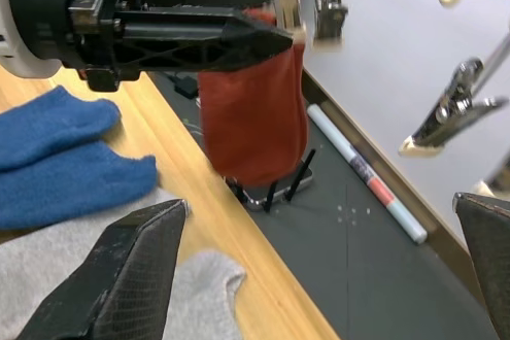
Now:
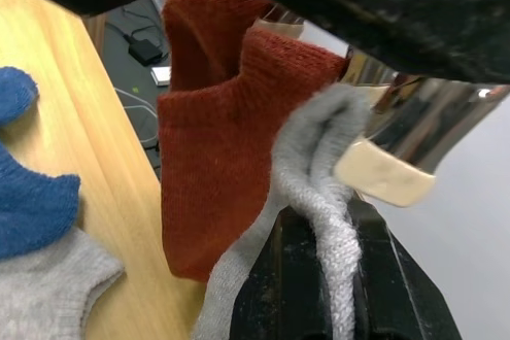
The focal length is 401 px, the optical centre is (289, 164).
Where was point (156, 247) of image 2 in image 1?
[208, 194]
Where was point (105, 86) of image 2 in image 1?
[161, 102]
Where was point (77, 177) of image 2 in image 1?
[153, 157]
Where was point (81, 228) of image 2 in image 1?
[160, 187]
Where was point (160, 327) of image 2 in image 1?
[217, 237]
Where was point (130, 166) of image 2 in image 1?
[185, 148]
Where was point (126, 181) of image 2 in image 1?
[184, 157]
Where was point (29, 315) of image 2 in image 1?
hidden
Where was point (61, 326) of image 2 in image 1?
hidden
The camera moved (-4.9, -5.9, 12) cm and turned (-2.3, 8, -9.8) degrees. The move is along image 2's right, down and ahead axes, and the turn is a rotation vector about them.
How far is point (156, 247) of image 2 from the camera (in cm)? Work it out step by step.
In image 1: (208, 194)
Lens distortion: small
Corrected for the turn = (208, 194) rotated by (2.3, -8, 9.8) degrees = (145, 159)
Disparity in y = 159 - 247 = -88 px
Pixels from centre = 159 - 164 = -5 px
Depth = (focal length · move down - pixels from centre · move ahead) / disparity = (401 · (-5.9) - (-5) · 12) / (-88) = (-2365.9 - (-60)) / (-88) = -2305.9 / (-88) = 26.2 cm
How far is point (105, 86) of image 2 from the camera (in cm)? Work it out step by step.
In image 1: (161, 102)
Lens distortion: small
Corrected for the turn = (161, 102) rotated by (2.3, -8, 9.8) degrees = (110, 54)
Disparity in y = 54 - 86 = -32 px
Pixels from centre = 54 - 164 = -110 px
Depth = (focal length · move down - pixels from centre · move ahead) / disparity = (401 · (-5.9) - (-110) · 12) / (-32) = (-2365.9 - (-1320)) / (-32) = -1045.9 / (-32) = 32.7 cm
